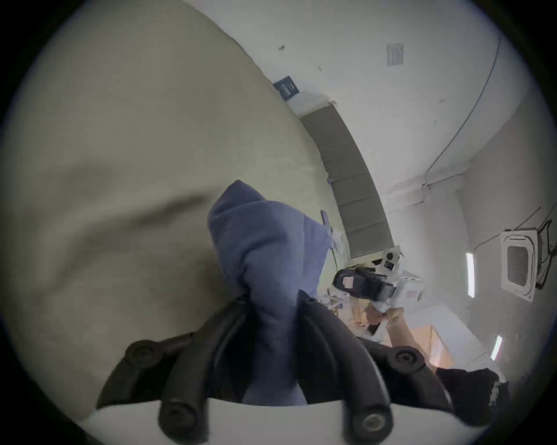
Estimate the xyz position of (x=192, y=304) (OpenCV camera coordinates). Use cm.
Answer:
(-6.9, 6.6, 11.0)

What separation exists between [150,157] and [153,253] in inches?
3.18

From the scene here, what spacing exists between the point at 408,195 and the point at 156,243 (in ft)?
19.432

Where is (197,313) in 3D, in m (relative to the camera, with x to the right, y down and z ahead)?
(-0.067, 0.074, 0.111)

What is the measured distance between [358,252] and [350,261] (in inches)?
2.74

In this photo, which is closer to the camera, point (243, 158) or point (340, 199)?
point (243, 158)

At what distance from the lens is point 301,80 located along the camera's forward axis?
2.828 feet

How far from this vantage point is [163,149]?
0.118 m

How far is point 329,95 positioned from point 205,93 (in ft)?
4.178

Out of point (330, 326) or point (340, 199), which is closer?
point (330, 326)

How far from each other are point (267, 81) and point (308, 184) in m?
0.640

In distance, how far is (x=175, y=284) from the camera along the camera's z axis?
0.104 meters

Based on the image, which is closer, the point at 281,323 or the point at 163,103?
the point at 281,323

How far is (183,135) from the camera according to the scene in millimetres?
142

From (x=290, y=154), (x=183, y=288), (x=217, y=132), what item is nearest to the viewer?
(x=183, y=288)

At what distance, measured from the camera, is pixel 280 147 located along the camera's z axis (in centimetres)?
43.4

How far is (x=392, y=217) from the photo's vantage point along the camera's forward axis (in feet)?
14.278

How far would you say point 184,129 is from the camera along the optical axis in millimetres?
144

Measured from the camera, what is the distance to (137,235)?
8.7cm

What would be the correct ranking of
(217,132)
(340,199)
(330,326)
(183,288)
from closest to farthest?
(330,326) < (183,288) < (217,132) < (340,199)

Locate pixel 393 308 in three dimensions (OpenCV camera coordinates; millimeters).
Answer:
(243, 180, 262)

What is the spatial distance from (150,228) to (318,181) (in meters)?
0.766

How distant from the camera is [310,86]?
921 mm
